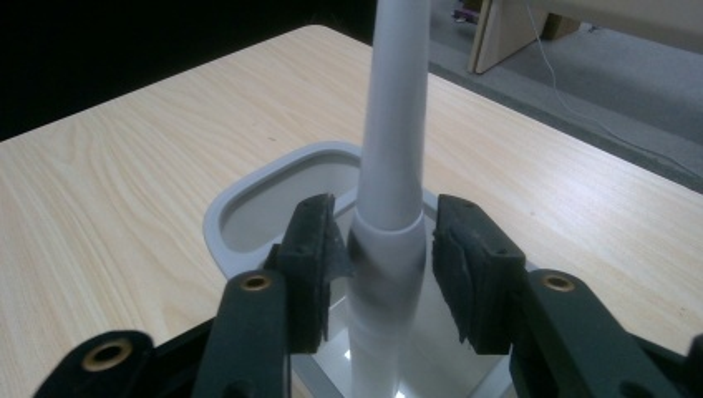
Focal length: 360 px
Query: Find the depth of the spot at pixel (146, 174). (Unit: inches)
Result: About 12.2 inches
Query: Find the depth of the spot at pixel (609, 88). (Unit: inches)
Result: About 60.0 inches
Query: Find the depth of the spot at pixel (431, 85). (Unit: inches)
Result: About 15.7 inches
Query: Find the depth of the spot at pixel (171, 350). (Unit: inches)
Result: About 2.4 inches
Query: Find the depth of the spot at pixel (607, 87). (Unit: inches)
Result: About 60.5 inches
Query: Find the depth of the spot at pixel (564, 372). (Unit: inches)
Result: About 2.0 inches
